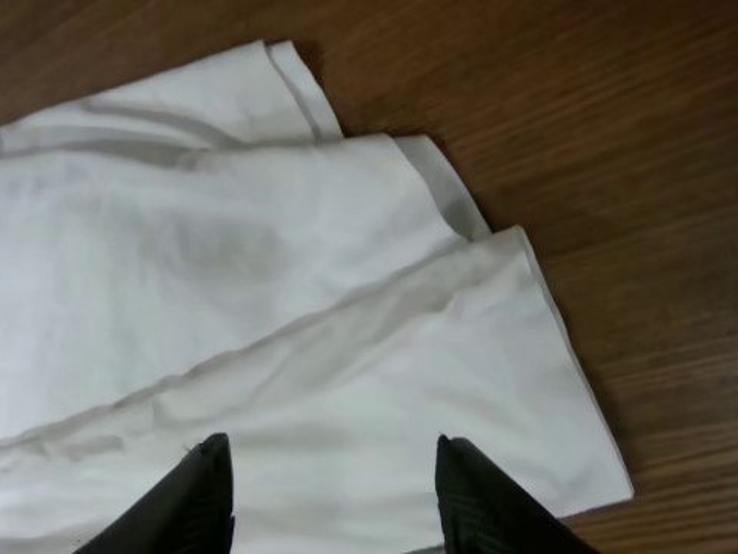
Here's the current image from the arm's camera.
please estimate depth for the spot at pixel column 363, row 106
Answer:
The depth is 20 centimetres.
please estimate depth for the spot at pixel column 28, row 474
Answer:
The depth is 27 centimetres.
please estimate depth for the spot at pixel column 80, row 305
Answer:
The depth is 24 centimetres.
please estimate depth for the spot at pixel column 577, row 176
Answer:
The depth is 18 centimetres.
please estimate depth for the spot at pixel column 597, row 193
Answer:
The depth is 18 centimetres.
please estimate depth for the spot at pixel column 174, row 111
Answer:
The depth is 21 centimetres.
